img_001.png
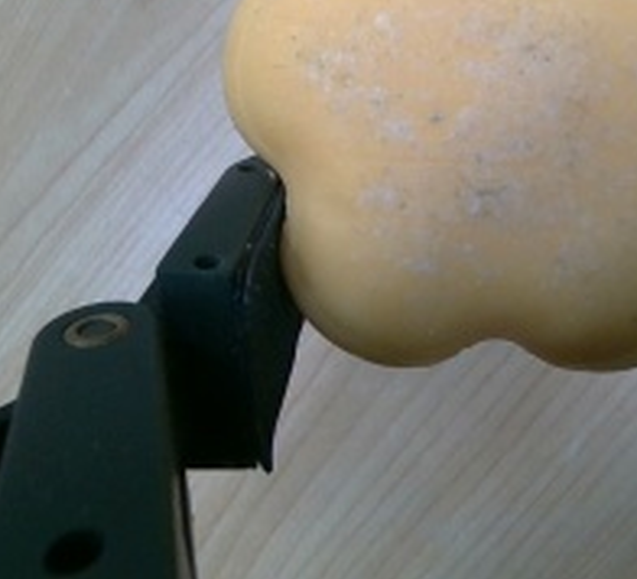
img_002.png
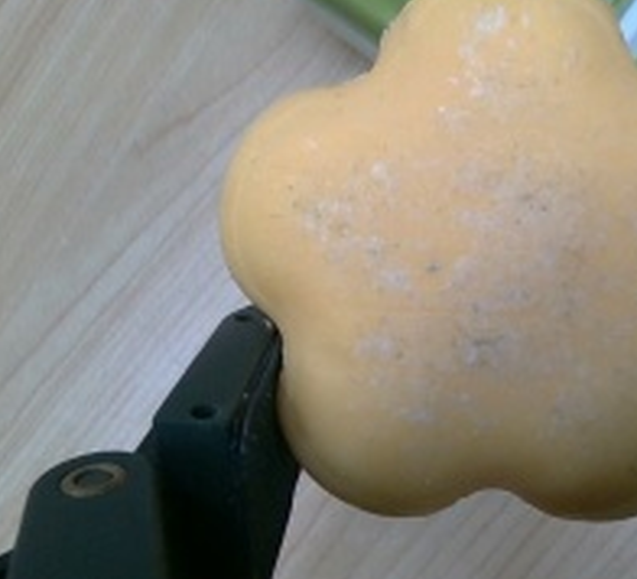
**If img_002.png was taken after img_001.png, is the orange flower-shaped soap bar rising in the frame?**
no

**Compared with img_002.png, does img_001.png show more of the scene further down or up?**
down

